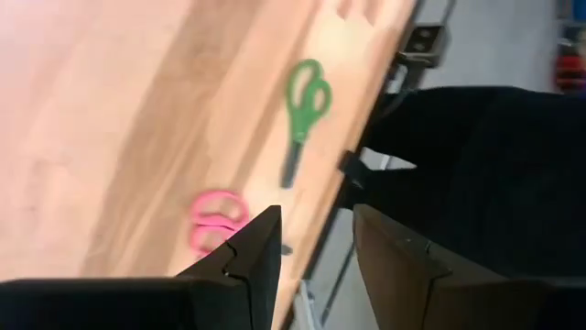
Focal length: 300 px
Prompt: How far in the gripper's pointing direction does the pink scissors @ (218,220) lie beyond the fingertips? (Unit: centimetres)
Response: 12.6

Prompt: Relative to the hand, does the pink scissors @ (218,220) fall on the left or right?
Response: left

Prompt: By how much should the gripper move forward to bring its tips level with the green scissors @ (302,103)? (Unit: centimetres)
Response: 19.4

